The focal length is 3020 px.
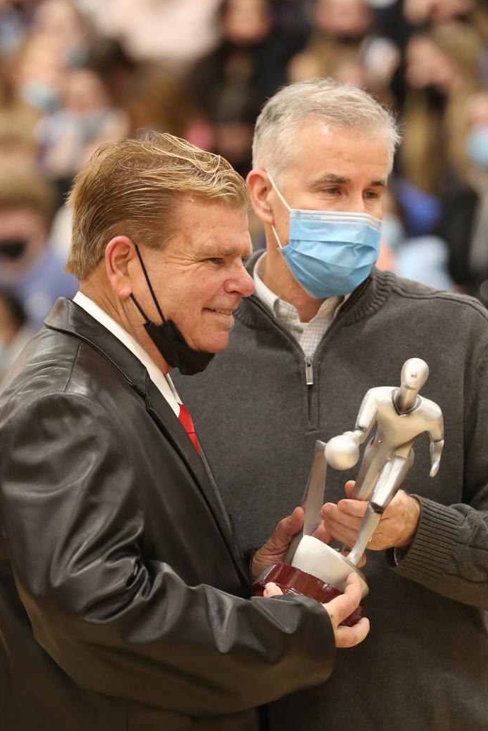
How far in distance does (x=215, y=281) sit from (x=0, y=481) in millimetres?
550

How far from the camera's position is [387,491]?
185 inches

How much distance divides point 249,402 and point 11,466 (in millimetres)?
1246

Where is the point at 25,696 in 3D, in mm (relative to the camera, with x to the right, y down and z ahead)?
(-320, 485, 4427)

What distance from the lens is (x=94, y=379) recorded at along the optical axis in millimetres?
4503

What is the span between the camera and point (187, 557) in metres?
4.57

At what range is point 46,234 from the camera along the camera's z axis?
12.6 m

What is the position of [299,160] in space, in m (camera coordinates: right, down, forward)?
(0.10, -0.37, 5.41)

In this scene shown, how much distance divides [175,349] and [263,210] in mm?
982

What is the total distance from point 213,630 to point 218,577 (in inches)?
18.2

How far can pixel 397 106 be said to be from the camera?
14231 millimetres

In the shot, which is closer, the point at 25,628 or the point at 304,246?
the point at 25,628

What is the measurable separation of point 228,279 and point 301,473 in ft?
2.38

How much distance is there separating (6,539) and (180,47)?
1365cm

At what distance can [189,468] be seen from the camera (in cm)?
468

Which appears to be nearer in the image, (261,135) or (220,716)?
(220,716)

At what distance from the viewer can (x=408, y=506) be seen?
487 cm

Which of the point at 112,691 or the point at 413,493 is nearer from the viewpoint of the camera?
the point at 112,691

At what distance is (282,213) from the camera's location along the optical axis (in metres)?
5.52

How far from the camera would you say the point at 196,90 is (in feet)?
53.2

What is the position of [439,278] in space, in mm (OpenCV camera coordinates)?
(783, -349, 12119)
